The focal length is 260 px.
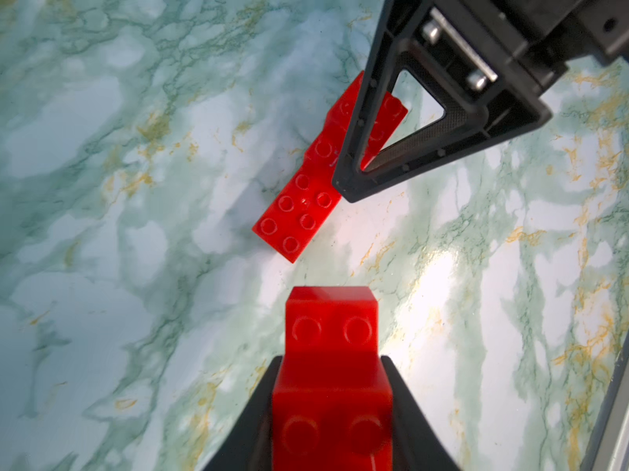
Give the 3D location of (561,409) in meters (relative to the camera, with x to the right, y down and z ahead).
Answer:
(0.204, 0.135, 0.216)

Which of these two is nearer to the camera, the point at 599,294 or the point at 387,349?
the point at 387,349

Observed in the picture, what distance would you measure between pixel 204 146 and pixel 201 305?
105mm

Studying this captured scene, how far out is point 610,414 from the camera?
8.73 inches

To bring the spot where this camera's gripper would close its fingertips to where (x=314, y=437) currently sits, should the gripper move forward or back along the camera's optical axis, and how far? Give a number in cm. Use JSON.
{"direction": "back", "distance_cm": 3.0}

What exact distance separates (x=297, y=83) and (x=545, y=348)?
29.1 cm

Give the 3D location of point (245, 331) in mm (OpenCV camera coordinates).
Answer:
(-47, 61, 188)

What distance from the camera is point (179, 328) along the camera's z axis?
0.18 metres

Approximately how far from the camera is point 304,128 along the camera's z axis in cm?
20.3

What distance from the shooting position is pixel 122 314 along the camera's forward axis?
0.587 feet

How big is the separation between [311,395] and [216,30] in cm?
23.9

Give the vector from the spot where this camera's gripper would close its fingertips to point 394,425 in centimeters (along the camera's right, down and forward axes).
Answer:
(1.6, 0.1, -2.8)

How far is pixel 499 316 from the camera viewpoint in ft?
0.70

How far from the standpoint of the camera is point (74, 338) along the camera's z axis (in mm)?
175

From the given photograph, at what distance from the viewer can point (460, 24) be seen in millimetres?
74

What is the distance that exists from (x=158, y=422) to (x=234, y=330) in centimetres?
6.7

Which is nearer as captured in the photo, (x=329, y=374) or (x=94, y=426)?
(x=329, y=374)

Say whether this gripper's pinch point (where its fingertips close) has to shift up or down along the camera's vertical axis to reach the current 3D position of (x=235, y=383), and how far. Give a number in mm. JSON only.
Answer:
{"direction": "down", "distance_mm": 47}

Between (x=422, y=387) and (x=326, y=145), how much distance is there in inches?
7.12

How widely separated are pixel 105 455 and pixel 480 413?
25.7 centimetres

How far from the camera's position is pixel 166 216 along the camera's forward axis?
0.19 metres

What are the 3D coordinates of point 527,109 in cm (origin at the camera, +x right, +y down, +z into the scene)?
(6.8, -3.7, 7.9)

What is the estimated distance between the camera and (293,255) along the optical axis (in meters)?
0.16

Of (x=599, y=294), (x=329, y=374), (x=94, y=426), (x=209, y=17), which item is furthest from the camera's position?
(x=599, y=294)

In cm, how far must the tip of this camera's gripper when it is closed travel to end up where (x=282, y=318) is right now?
9.8

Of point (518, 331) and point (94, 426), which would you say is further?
point (518, 331)

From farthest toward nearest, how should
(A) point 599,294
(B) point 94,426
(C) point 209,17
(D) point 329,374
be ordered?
(A) point 599,294, (C) point 209,17, (B) point 94,426, (D) point 329,374
